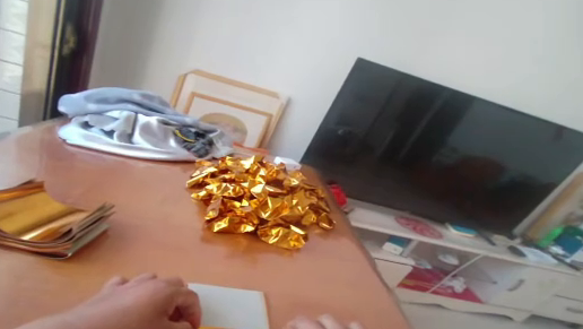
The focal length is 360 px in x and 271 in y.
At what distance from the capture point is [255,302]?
0.430 metres

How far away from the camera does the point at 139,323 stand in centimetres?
26.9

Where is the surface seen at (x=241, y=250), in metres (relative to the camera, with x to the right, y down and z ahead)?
(-0.087, 0.198, 0.591)

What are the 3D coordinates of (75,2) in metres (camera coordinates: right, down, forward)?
(-0.705, -0.684, 1.237)

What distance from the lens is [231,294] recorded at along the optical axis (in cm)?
42.9

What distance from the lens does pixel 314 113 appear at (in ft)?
8.400

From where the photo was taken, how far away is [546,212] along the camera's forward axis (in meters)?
2.149

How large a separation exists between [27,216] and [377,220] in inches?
57.80

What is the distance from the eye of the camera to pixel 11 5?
4.065ft

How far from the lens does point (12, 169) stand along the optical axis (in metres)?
1.523

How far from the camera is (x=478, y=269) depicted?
1.859 meters

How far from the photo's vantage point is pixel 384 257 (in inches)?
62.32

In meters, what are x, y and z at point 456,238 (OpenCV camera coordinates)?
(0.805, 0.494, 1.774)
